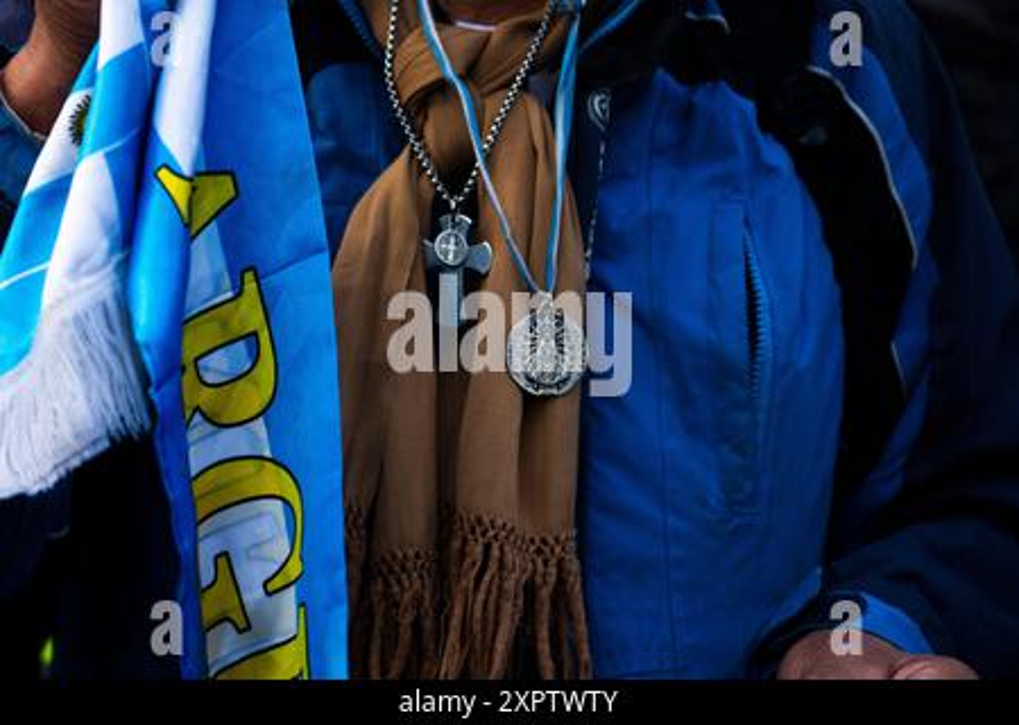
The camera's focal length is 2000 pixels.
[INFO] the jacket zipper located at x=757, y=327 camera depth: 1.4 meters
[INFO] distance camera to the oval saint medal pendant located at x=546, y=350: 1.3 meters
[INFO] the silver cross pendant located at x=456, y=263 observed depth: 1.3 meters
